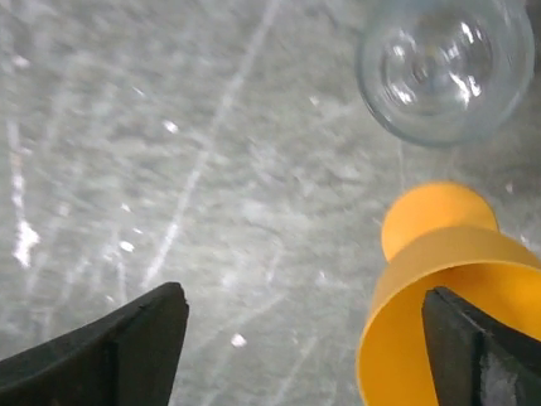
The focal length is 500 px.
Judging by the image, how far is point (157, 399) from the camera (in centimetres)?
12.1

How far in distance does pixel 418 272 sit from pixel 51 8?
0.995 ft

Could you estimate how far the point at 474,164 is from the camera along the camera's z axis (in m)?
0.298

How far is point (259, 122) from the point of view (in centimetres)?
32.6

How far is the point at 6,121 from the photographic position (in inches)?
14.58

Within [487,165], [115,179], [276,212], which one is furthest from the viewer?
[115,179]

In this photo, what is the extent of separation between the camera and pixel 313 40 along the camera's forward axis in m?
0.307

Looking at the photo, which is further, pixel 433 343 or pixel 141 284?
pixel 141 284

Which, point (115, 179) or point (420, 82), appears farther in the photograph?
point (115, 179)

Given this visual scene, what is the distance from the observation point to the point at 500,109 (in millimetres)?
187

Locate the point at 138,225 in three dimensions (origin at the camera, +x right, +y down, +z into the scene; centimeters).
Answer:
(-9.3, 1.6, 36.4)

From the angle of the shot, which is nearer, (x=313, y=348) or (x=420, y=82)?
(x=420, y=82)

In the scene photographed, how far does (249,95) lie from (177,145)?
6.1 centimetres

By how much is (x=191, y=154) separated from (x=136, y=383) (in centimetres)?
24.6

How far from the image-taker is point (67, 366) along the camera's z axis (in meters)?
0.084

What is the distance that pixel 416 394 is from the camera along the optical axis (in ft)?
0.635

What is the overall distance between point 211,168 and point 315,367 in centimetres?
16.2

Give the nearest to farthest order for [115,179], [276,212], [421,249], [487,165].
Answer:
[421,249], [487,165], [276,212], [115,179]

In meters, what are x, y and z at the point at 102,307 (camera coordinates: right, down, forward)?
(-0.127, 0.080, 0.388)

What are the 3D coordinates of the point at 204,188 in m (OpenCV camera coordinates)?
(-0.044, -0.009, 0.345)

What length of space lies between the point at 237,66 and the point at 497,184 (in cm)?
17.9

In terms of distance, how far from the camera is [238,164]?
33.6 cm

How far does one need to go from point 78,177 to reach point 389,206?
21.8cm
